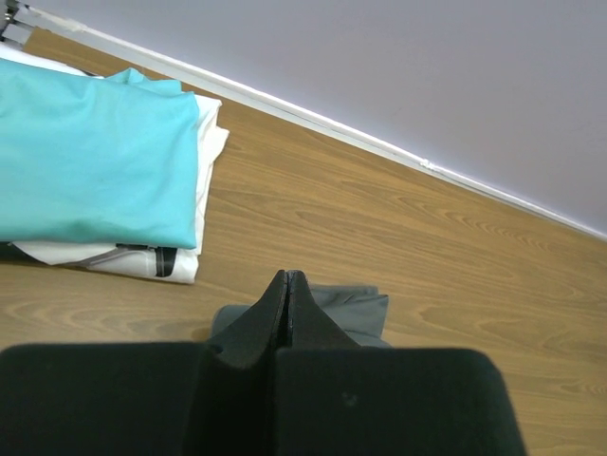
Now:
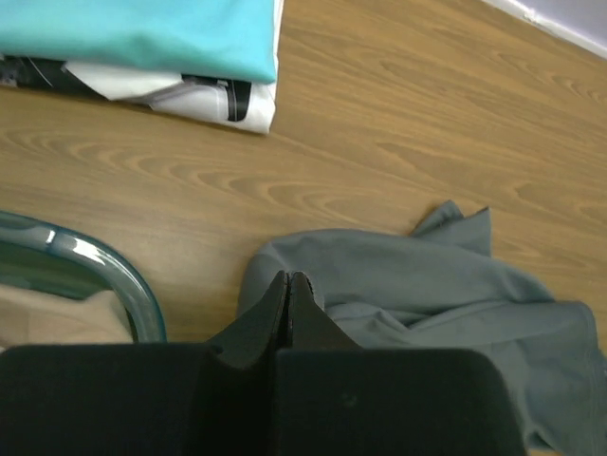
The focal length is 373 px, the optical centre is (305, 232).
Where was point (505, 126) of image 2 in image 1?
[408, 258]
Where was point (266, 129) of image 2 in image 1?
[190, 280]
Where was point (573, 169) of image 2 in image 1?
[470, 291]
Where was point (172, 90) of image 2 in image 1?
[107, 256]
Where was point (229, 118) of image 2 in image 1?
[157, 274]
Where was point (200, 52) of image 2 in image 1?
[130, 231]
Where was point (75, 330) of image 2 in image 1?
out of view
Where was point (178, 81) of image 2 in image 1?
[113, 248]
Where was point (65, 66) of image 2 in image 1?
[12, 242]
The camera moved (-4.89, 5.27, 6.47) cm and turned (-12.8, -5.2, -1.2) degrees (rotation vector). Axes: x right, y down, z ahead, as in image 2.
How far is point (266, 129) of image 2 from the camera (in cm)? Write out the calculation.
Same point in image 1: (190, 280)
Lens distortion: small
With the camera's turn undone = (190, 280) rotated by (12.8, 5.2, 1.2) degrees = (226, 194)
Shift in y = 194 − 129 = 65 px
Pixels from centre = 194 − 232 = -38 px
Depth = (focal length × move down − pixels from centre × move ahead) ÷ shift = (373 × 5.27 − (-38) × 6.47) ÷ 65 = (1965.71 − (-245.86)) ÷ 65 = 2211.57 ÷ 65 = 34.0 cm
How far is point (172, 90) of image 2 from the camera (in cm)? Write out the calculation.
Same point in image 1: (107, 256)
Lens distortion: small
With the camera's turn undone = (107, 256) rotated by (12.8, 5.2, 1.2) degrees = (147, 169)
Shift in y = 169 − 90 = 79 px
Pixels from centre = 169 − 232 = -63 px
Depth = (focal length × move down − pixels from centre × move ahead) ÷ shift = (373 × 5.27 − (-63) × 6.47) ÷ 79 = (1965.71 − (-407.61)) ÷ 79 = 2373.32 ÷ 79 = 30.0 cm
